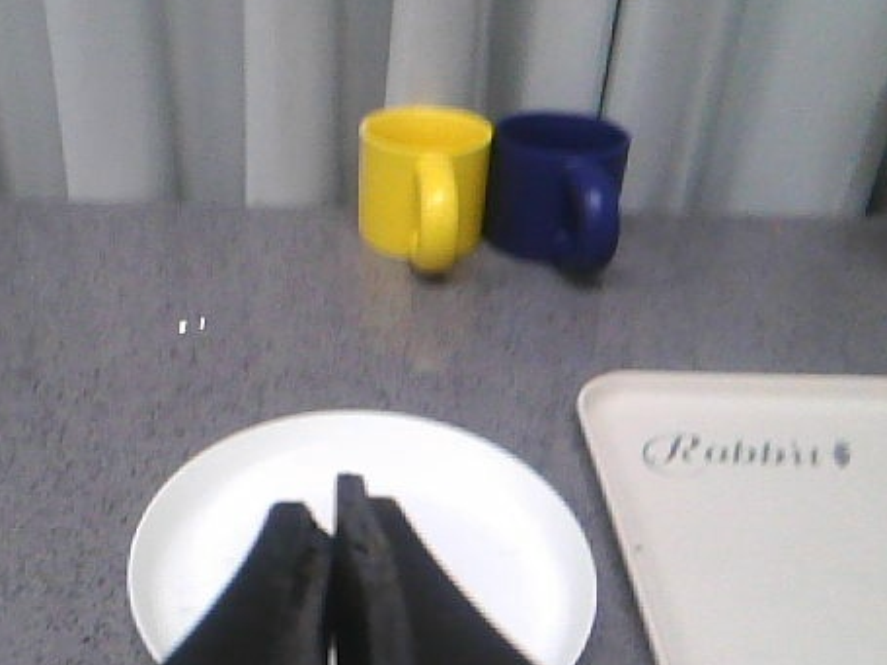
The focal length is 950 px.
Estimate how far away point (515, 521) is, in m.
0.424
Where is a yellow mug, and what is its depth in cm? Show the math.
Pixel: (441, 178)
Edges: (359, 181), (483, 195)
Size in pixels = √((483 - 359)² + (195 - 181)²) = 125 px
Physical size ≈ 8.4 cm
Depth = focal length × physical size / size in pixels = 950 × 8.4 / 125 = 63.8 cm
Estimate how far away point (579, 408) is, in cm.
48.4
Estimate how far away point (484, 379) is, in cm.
53.0
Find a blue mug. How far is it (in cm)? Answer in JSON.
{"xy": [558, 162], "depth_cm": 60.3}
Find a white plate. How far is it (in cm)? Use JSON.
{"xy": [490, 519], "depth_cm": 42.9}
